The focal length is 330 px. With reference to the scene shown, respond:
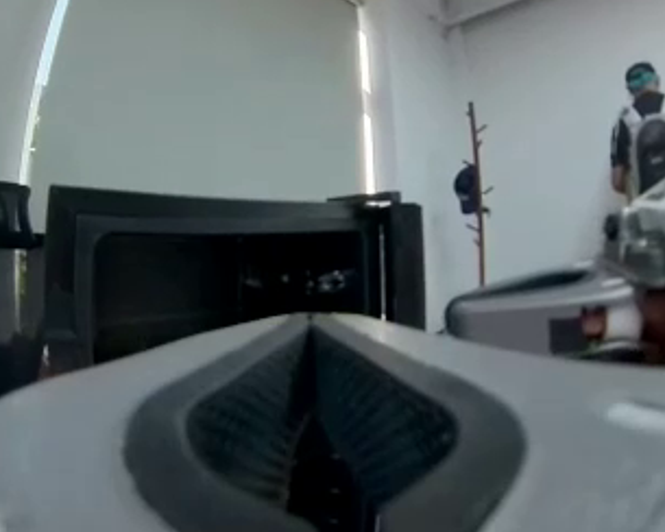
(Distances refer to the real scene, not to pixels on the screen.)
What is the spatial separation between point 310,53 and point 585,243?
2.258m

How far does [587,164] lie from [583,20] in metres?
1.082

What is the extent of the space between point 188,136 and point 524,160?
234.0 cm

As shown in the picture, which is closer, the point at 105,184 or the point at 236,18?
the point at 105,184

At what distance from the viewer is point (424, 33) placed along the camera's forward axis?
2.054 meters

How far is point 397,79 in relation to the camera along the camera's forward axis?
6.020 feet

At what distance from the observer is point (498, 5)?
1.897 meters

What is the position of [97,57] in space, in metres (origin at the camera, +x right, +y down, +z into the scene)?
(-0.889, -0.721, 0.860)

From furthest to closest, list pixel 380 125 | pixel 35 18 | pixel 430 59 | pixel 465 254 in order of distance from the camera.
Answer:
pixel 465 254
pixel 430 59
pixel 380 125
pixel 35 18

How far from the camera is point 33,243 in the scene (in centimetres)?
65.2

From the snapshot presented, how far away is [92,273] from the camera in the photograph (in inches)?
8.82

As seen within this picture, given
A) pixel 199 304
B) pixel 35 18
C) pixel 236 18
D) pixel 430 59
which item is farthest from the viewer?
pixel 430 59

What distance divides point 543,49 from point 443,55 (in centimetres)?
81.2

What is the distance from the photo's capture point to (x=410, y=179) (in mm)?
1997

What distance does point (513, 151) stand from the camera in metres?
2.289

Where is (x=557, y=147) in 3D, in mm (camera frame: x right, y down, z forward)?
(1668, -749, 2075)

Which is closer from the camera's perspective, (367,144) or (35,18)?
(35,18)

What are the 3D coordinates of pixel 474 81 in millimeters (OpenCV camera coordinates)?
(1235, -1447, 2341)

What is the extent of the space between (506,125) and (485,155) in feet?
0.976

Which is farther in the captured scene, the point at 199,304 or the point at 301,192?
the point at 301,192

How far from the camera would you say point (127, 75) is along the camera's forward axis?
3.142 ft

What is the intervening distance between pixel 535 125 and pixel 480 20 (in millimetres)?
1033

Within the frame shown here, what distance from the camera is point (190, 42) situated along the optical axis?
3.595ft
